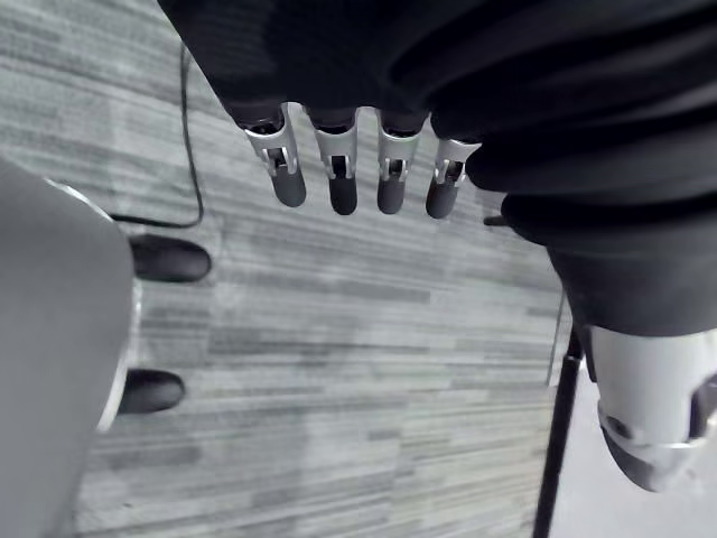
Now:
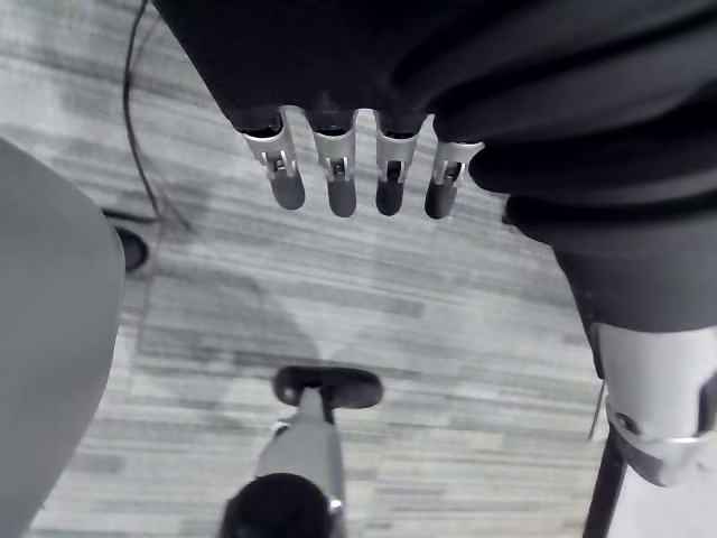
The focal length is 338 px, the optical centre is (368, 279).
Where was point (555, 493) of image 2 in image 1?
[524, 431]
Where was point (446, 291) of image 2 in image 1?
[446, 280]
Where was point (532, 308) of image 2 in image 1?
[506, 288]
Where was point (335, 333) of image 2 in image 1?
[365, 320]
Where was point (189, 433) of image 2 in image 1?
[252, 418]
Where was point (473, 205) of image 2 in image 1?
[463, 211]
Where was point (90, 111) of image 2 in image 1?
[155, 136]
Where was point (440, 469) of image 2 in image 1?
[445, 422]
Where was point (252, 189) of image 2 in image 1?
hidden
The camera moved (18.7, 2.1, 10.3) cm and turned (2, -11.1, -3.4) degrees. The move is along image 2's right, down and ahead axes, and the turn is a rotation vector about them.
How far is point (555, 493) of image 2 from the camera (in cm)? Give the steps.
Same point in image 1: (524, 431)
Lens distortion: small
With the camera's turn undone = (524, 431) rotated by (-2, 11.1, 3.4) degrees = (605, 477)
Shift in x = 605 − 555 = 50 px
Pixels from centre = 605 − 368 = 237 px
Depth = (focal length × move right − pixels from centre × move ahead) ÷ shift = (338 × 18.7 − 237 × 10.3) ÷ 50 = (6320.6 − 2441.1) ÷ 50 = 3879.5 ÷ 50 = 77.6 cm
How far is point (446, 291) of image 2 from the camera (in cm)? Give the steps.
Same point in image 1: (446, 280)
Lens distortion: small
With the camera's turn undone = (446, 280) rotated by (-2, 11.1, 3.4) degrees = (519, 299)
Shift in x = 519 − 446 = 73 px
Pixels from centre = 519 − 368 = 151 px
Depth = (focal length × move right − pixels from centre × move ahead) ÷ shift = (338 × 18.7 − 151 × 10.3) ÷ 73 = (6320.6 − 1555.3) ÷ 73 = 4765.3 ÷ 73 = 65.3 cm
